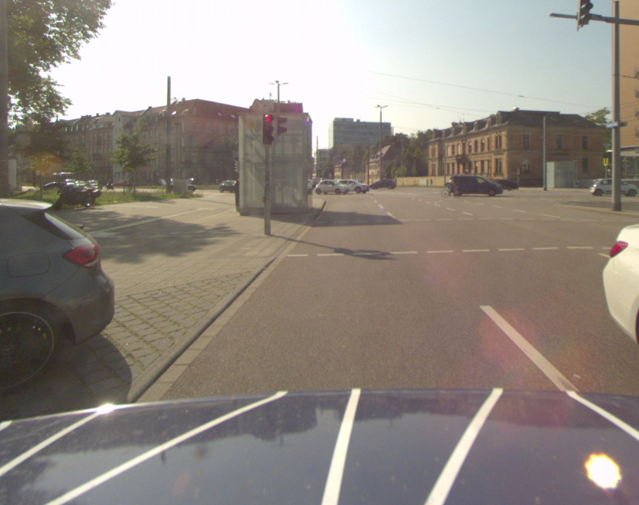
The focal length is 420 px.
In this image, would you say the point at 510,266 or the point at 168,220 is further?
the point at 168,220

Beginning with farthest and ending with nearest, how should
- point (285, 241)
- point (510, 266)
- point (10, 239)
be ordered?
point (285, 241) > point (510, 266) > point (10, 239)

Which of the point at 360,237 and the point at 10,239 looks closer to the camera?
the point at 10,239

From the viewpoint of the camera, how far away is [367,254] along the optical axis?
903 cm

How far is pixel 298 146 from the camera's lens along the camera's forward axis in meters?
16.9

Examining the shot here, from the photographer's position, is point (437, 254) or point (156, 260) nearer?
point (437, 254)

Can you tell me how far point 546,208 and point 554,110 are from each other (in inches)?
2525

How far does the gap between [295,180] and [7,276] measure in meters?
17.1

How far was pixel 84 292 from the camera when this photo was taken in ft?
12.2

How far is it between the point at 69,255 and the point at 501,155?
3049 inches

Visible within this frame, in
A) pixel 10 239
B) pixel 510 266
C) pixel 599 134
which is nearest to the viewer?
pixel 10 239

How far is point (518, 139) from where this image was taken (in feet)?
225

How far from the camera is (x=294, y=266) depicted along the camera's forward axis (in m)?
8.14

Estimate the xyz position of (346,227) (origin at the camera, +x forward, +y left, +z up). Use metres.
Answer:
(13.66, -0.95, 0.86)

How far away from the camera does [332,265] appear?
8099 mm

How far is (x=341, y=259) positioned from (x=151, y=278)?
3.45 meters

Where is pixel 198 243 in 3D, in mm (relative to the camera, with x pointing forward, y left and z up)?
(11283, 3080, 306)

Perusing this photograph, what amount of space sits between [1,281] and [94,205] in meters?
20.0

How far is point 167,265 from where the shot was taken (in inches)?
342

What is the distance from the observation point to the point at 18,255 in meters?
3.41

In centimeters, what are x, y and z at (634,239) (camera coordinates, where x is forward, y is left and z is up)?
(323, -258, 9)

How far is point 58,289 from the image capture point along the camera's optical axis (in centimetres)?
352

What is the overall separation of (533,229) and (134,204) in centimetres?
2099
